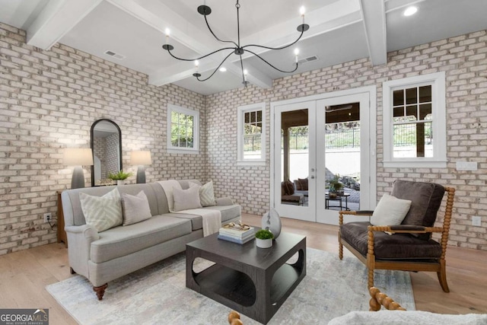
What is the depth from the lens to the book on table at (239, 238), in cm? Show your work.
Edge pixels: (218, 237), (255, 237)
Actual size parallel to the image plane ≈ 36.9 cm
Size in the image = 255 − 218 = 37 px
Focal length ≈ 230 px
Distance from the camera = focal length × actual size / size in the image = 230 × 36.9 / 37 = 229.4 cm
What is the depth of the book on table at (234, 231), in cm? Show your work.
Edge pixels: (219, 229), (254, 231)
Actual size parallel to the image plane ≈ 35.6 cm
Size in the image = √((254 − 219)² + (231 − 229)²) = 35 px
Distance from the camera = focal length × actual size / size in the image = 230 × 35.6 / 35 = 233.9 cm
